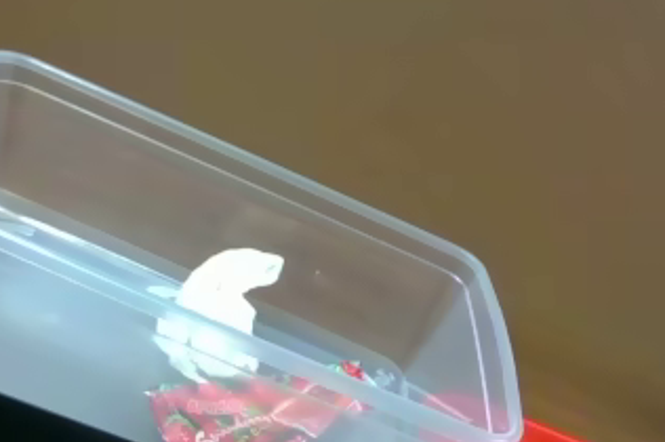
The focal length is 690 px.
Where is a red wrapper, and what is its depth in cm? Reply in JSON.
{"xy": [236, 424], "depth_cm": 27.6}
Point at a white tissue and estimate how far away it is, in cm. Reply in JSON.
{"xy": [240, 270], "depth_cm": 38.0}
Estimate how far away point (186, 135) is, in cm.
40.1
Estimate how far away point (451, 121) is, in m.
0.57
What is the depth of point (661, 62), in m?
0.53
